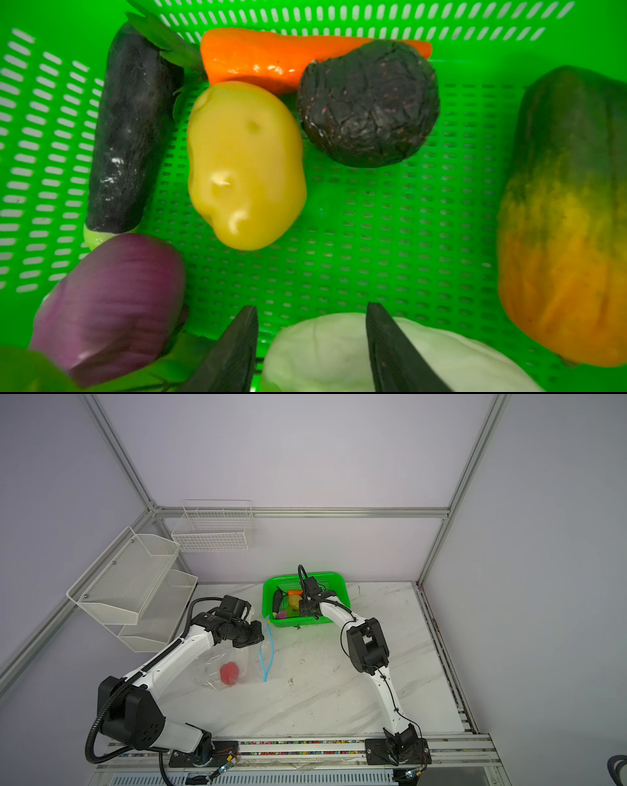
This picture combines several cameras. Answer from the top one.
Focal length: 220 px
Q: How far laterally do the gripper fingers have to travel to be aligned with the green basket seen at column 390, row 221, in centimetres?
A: 5.5 cm to the right
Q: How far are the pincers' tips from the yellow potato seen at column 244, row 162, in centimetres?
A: 7.3 cm
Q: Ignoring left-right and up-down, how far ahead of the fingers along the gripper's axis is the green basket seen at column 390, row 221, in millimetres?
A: 57 mm
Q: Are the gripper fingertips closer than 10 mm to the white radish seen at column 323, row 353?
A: no
